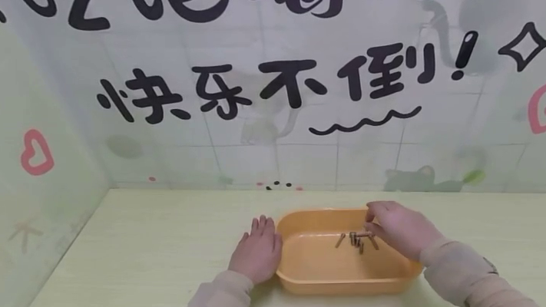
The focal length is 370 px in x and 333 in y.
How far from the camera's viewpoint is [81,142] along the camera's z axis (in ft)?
2.319

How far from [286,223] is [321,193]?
143mm

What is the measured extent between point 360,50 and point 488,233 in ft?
1.445

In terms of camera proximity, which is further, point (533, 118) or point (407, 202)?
point (407, 202)

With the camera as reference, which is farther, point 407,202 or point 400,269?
point 407,202

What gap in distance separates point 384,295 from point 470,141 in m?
0.353

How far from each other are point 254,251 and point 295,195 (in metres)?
0.246

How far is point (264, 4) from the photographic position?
53.9 cm

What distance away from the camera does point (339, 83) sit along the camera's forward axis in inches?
23.72

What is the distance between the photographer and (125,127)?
2.362 ft

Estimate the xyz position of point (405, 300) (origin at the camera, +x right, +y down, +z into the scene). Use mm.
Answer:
(211, 260, 553)

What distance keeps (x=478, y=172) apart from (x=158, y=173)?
664mm

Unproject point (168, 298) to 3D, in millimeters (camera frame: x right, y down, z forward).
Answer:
(-164, 255, 587)

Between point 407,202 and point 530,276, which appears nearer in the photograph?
point 530,276

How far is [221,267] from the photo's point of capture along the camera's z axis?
0.616 metres

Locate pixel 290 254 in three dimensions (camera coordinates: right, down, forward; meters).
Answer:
(0.032, 0.197, 0.639)

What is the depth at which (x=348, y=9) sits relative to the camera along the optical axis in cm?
52.0

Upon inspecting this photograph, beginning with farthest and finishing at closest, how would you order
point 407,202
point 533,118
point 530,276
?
point 407,202
point 533,118
point 530,276

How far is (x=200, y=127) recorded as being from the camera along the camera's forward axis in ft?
2.296

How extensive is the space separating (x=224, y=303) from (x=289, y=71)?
1.281 feet

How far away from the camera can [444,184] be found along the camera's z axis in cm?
74.2

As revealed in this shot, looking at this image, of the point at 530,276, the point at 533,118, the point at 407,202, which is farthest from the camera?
the point at 407,202

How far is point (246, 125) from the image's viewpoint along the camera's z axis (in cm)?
69.0
